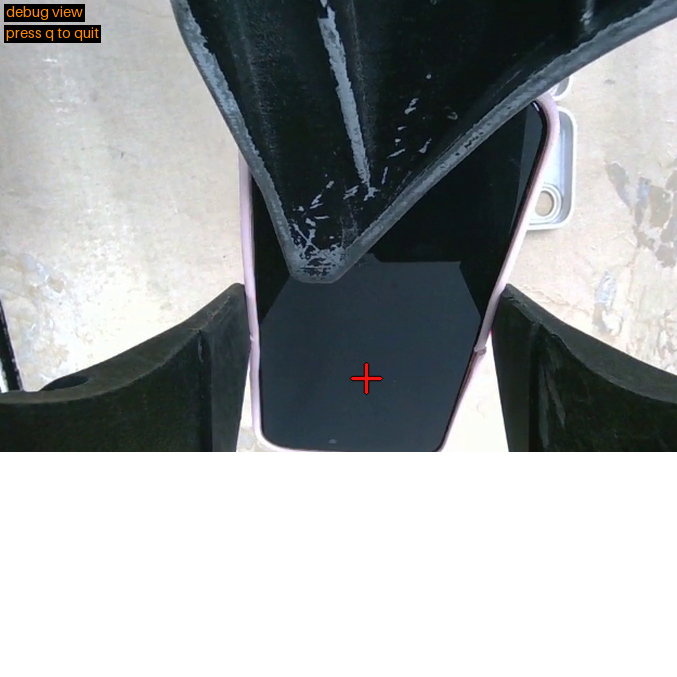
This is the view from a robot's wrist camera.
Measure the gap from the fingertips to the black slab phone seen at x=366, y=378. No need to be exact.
about 3 centimeters

